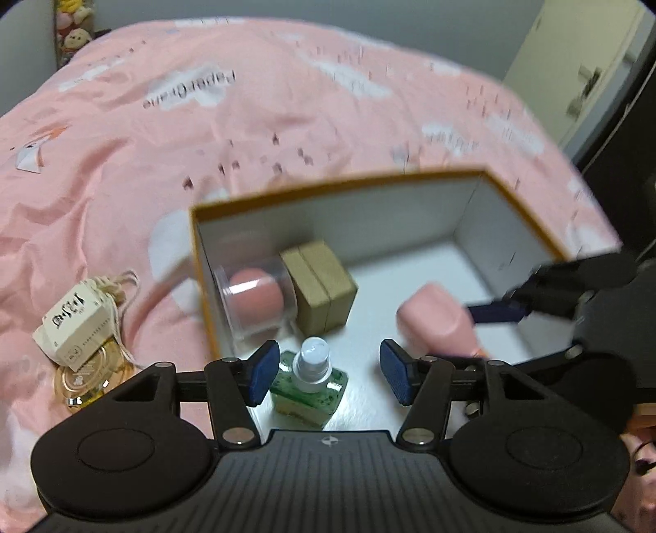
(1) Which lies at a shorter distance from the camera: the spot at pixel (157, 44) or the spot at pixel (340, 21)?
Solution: The spot at pixel (157, 44).
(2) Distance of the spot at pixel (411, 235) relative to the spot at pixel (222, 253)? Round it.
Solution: 20 centimeters.
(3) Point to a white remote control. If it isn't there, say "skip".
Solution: skip
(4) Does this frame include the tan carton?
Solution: Yep.
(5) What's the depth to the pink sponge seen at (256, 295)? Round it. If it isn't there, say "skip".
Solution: 24 centimeters.
